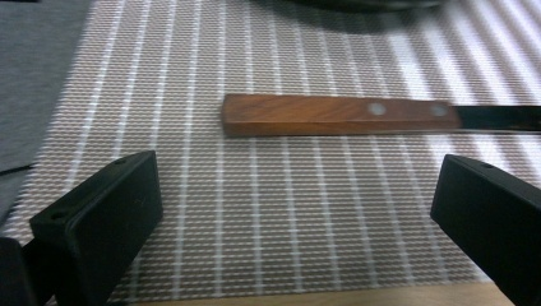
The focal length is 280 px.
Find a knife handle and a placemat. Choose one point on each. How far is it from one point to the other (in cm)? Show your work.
Knife handle: pixel (258, 115), depth ≈ 10.9 cm
Placemat: pixel (295, 217), depth ≈ 9.9 cm
Difference in the image plane ≈ 4.0 cm
Depth difference = 10.9 − 9.9 = 1.0 cm
Total distance = √(difference in the image plane² + depth difference²) = √(4.0² + 1.0²) = 4.1 cm
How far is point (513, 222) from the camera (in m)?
0.063
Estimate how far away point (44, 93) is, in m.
0.764
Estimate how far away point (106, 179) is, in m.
0.066
